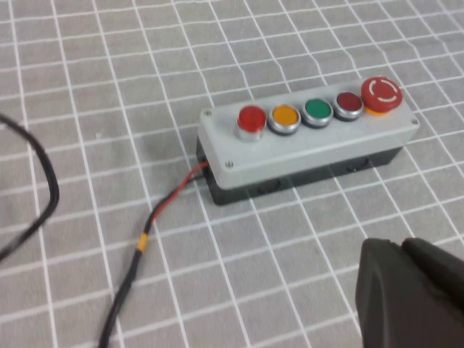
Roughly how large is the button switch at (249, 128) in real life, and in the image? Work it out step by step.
Real size ≈ 3.1 cm
Opposite edges: (247, 141), (254, 106)
Apparent size = √((254 − 247)² + (141 − 106)²) = 36 px
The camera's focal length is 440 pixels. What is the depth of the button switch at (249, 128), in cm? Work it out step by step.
Depth = focal length × real size ÷ apparent size = 440 × 3.1 ÷ 36 = 37.9 cm
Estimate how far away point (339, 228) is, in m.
0.427
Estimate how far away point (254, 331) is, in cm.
36.6
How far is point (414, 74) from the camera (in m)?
0.555
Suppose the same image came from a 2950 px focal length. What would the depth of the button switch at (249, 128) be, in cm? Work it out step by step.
Depth = focal length × real size ÷ apparent size = 2950 × 3.1 ÷ 36 = 254.0 cm
